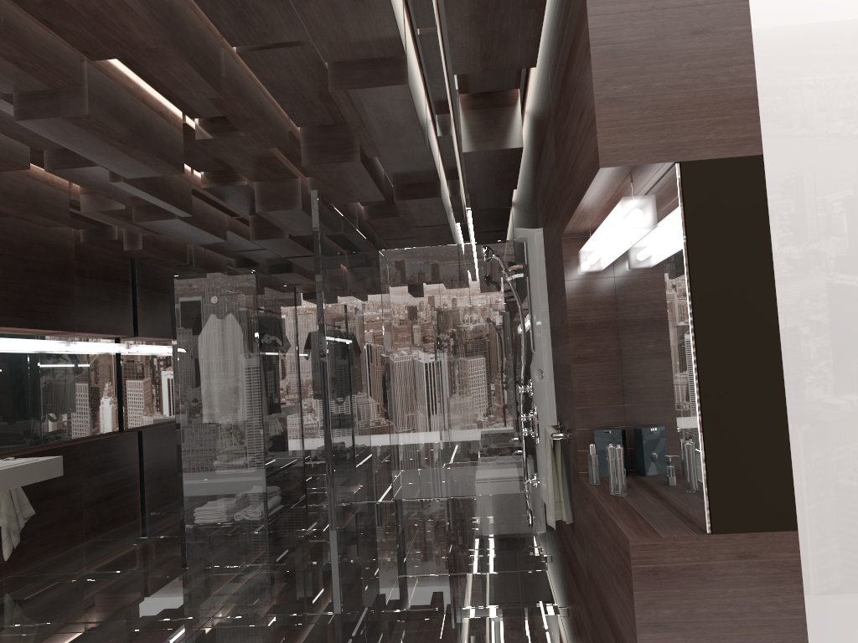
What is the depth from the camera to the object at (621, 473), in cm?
236.1
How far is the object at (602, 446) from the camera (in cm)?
275.1
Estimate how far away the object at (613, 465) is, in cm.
239.8
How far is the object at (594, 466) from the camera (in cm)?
262.0
